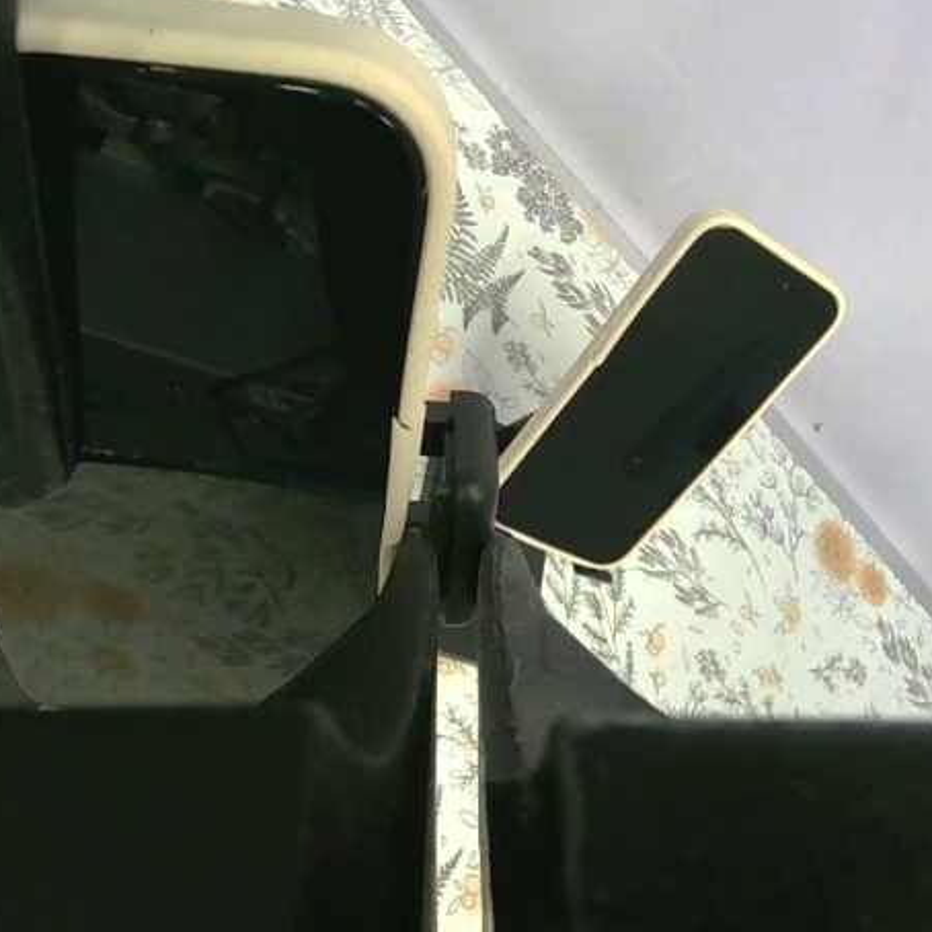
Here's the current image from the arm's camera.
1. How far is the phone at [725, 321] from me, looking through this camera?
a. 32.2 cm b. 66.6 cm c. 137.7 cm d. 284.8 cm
a. 32.2 cm
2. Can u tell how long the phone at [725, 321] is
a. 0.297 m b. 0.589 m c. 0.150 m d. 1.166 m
c. 0.150 m
